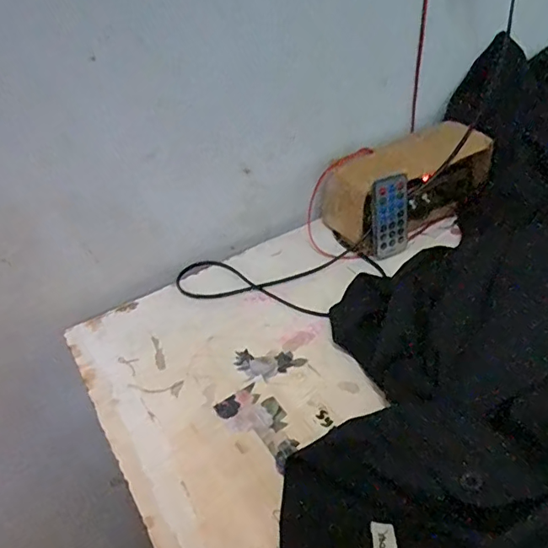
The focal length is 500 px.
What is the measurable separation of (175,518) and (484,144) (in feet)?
1.557

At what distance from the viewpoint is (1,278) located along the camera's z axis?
1.464 feet

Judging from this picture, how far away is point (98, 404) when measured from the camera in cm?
42.0

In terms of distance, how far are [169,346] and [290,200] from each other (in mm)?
216

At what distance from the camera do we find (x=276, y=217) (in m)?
0.569

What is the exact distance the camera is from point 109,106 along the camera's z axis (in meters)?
0.362

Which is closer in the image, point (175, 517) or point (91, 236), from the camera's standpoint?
point (175, 517)

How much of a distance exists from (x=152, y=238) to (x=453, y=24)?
1.326ft

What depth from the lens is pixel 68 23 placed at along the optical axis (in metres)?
0.244

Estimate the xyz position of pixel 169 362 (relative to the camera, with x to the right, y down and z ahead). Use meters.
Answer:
(-0.095, 0.079, 0.451)

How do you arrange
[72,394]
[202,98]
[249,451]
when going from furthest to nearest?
[72,394] → [202,98] → [249,451]

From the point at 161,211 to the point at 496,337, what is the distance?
0.322 meters

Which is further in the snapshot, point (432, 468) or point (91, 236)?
point (91, 236)

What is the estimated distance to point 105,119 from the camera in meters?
0.372

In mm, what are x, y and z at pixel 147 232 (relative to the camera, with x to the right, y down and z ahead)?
(-125, -41, 498)

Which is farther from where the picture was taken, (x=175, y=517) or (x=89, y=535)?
(x=89, y=535)

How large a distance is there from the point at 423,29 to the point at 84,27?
1.333 feet

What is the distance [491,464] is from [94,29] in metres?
0.354

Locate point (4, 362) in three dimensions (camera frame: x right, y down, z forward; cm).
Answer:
(-26.6, 8.8, 49.4)

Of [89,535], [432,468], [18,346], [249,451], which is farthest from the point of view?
[89,535]

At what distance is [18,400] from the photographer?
531mm

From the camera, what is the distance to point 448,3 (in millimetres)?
538

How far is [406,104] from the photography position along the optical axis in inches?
23.23
